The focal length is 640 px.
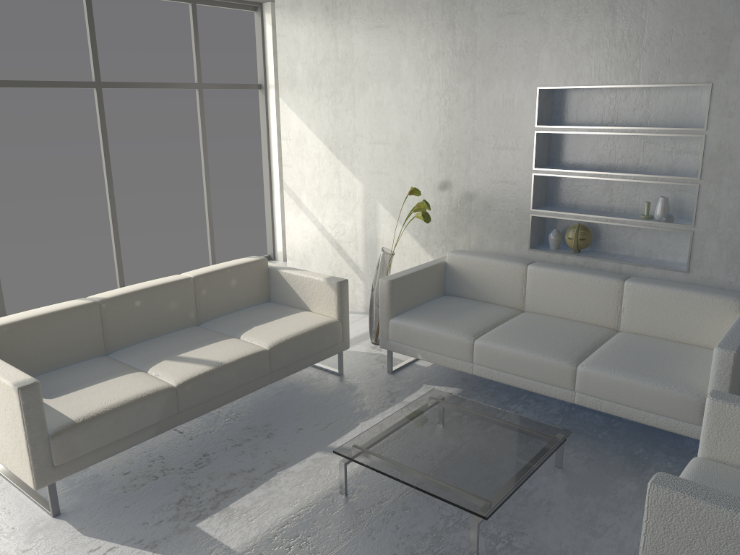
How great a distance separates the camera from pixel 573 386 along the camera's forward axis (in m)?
3.13

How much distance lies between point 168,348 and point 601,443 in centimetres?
221

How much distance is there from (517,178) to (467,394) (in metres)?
1.38

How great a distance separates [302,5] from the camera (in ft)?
15.7

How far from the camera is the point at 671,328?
336 centimetres

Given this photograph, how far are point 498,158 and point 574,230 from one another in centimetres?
65

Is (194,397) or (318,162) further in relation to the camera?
(318,162)

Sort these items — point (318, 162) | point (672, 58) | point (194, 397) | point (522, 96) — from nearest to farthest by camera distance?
point (194, 397) < point (672, 58) < point (522, 96) < point (318, 162)

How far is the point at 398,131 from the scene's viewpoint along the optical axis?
447 cm

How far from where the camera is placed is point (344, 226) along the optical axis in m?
4.98

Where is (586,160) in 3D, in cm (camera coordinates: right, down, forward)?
(132, -71, 391)

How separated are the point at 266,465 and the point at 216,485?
248mm

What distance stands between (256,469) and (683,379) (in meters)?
1.98

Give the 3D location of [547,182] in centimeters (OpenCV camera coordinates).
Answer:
(113, -61, 408)

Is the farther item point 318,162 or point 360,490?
point 318,162

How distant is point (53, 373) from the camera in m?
3.03

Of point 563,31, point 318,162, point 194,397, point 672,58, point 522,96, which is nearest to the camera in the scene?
point 194,397

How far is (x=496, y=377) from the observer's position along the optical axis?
11.2ft

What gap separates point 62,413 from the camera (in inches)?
104

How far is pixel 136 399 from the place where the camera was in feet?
9.12

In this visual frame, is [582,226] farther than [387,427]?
Yes

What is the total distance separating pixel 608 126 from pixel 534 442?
186cm

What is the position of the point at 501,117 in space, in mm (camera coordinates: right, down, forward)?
(815, -990, 3962)
